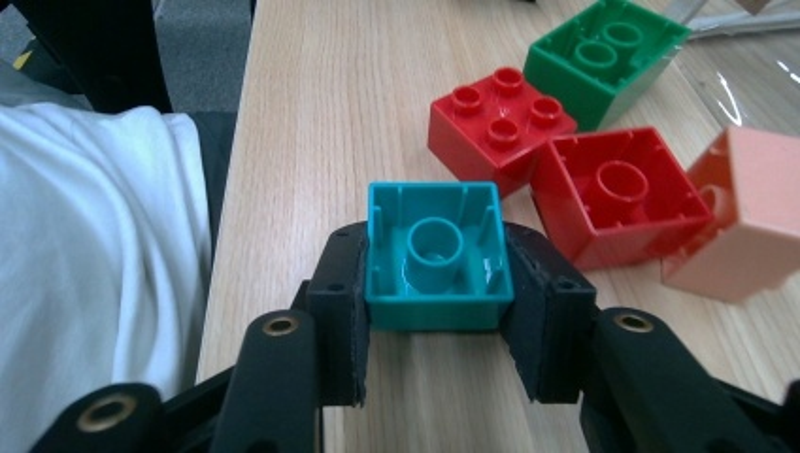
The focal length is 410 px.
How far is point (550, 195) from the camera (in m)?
0.113
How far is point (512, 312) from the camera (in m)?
0.081
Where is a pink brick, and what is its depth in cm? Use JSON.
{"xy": [746, 214], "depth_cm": 8.7}
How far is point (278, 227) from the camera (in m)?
0.122
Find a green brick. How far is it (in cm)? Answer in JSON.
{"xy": [604, 59], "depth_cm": 13.2}
